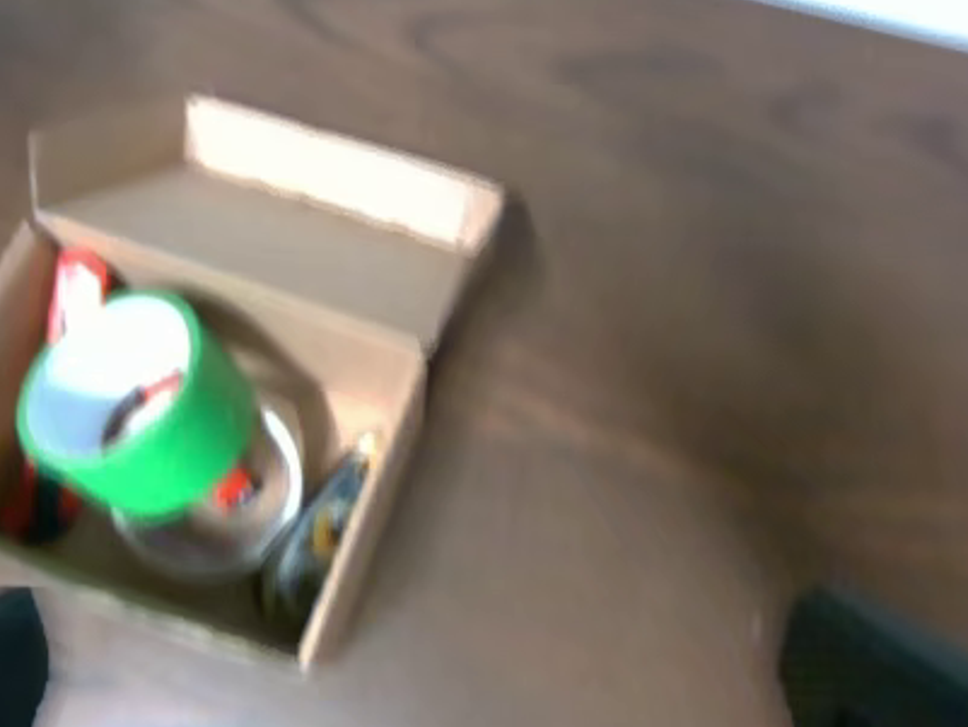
Robot self-check: advance 54 cm in gripper direction; still short of the box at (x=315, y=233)? (yes/no)
no

In this image, is the green roll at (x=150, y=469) less than 40 cm from the tips of the fingers? (yes/no)
yes

The box sideways from the fingers: how far? (in centimetres)
5.1 cm left

